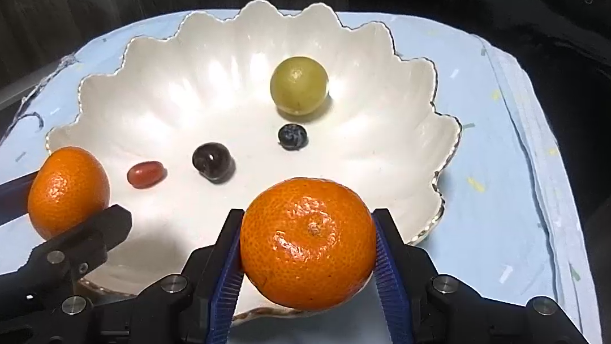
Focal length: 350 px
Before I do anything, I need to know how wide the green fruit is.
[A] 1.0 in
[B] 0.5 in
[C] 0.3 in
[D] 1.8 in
[D] 1.8 in
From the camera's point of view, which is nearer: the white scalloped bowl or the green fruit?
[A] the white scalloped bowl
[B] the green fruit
[B] the green fruit
